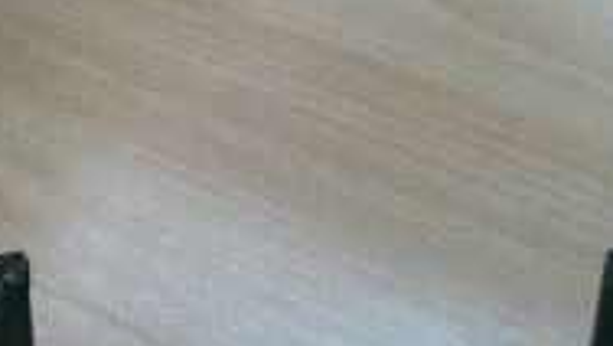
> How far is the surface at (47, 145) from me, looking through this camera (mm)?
154 millimeters or so.
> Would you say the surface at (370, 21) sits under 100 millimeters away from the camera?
no
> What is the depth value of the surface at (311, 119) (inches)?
Close to 6.0 inches.
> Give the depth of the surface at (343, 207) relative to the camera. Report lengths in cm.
Roughly 14.1 centimeters.
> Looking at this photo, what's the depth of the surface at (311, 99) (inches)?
Close to 6.1 inches.
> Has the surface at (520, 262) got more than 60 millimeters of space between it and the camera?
yes
